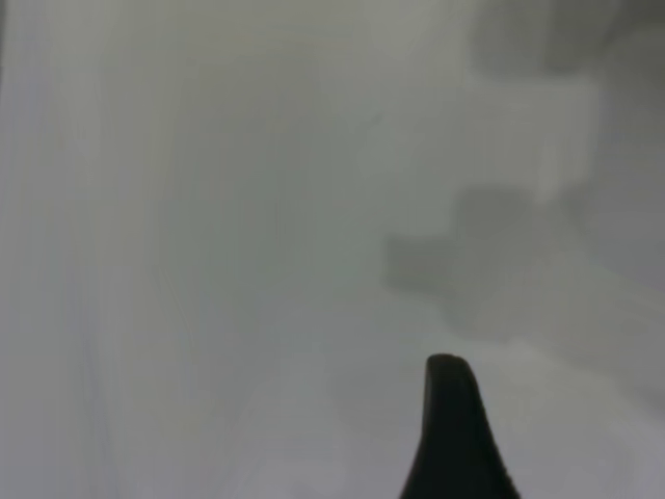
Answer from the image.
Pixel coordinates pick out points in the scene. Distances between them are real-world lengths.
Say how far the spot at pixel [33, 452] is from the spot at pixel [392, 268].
Around 26.6 centimeters, point to point.

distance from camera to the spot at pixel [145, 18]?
I'd estimate 26.6 centimeters.

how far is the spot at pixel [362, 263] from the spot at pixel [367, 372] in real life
Estimated: 5.0 centimeters.

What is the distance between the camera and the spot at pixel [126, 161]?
Somewhere near 29.2 centimeters.

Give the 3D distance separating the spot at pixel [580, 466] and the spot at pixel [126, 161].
About 23.3 centimeters, straight-line.

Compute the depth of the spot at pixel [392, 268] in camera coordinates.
25.8 centimeters or so.

